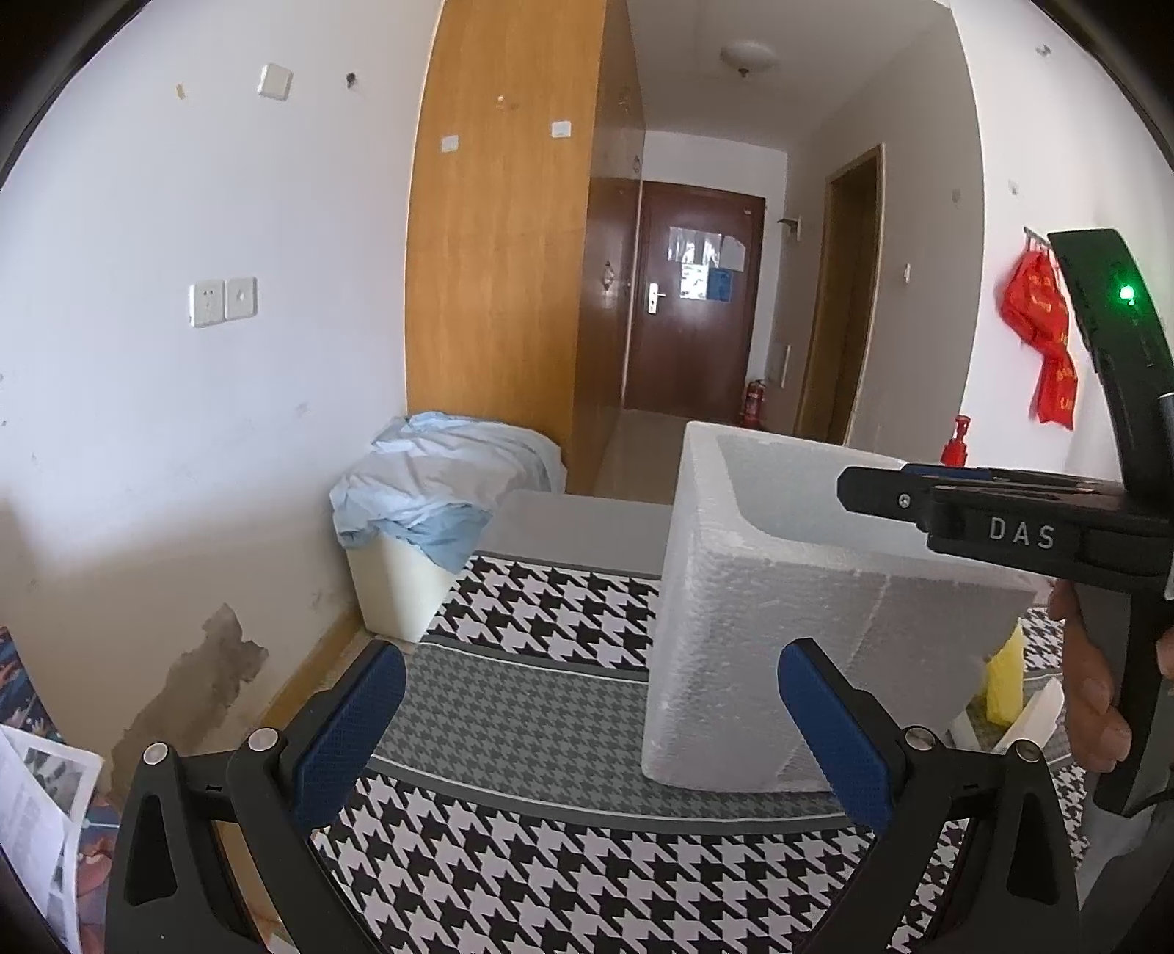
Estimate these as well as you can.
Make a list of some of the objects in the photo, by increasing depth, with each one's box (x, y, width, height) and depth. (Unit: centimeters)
- white styrofoam box: [642, 423, 396, 369]; 14.8 cm
- white wall socket: [225, 277, 33, 43]; 64.9 cm
- light blue cloth: [330, 412, 236, 161]; 111.4 cm
- wooden wardrobe: [405, 0, 240, 493]; 112.0 cm
- white styrofoam box: [346, 534, 110, 109]; 116.2 cm
- brown door: [794, 148, 89, 296]; 225.9 cm
- white paper: [719, 235, 27, 37]; 317.8 cm
- brown door: [624, 182, 141, 241]; 336.7 cm
- red fire extinguisher: [741, 380, 24, 49]; 349.0 cm

